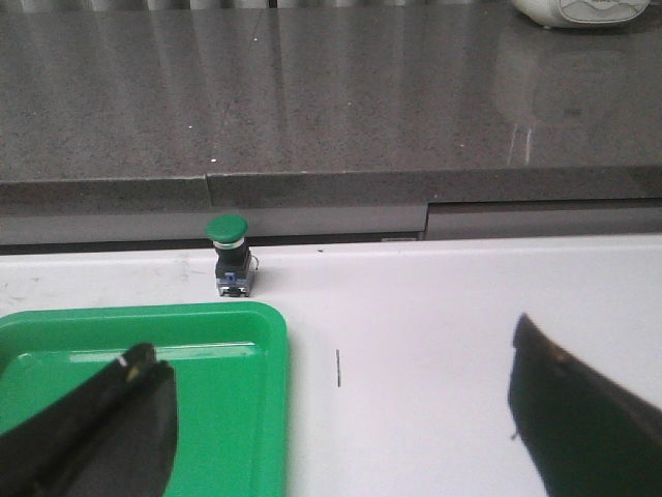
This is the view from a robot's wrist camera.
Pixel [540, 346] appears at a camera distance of 10.4cm.
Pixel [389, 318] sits 47.4cm from the camera.
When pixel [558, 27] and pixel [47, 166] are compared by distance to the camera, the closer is pixel [47, 166].
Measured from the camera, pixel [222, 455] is 37.1cm away.
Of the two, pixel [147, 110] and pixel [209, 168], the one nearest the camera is pixel [209, 168].
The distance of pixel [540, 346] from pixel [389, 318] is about 37.4cm.
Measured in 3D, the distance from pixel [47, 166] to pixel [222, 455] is 34.2cm.
